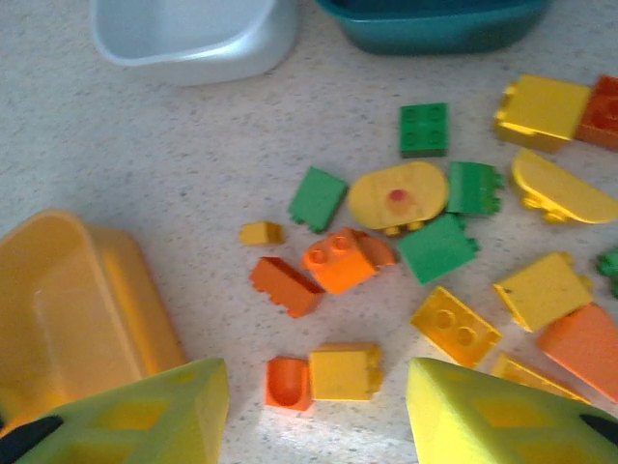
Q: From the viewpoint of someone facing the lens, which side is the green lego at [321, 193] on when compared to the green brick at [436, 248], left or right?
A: right
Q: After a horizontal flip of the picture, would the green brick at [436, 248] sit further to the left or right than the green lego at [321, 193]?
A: left
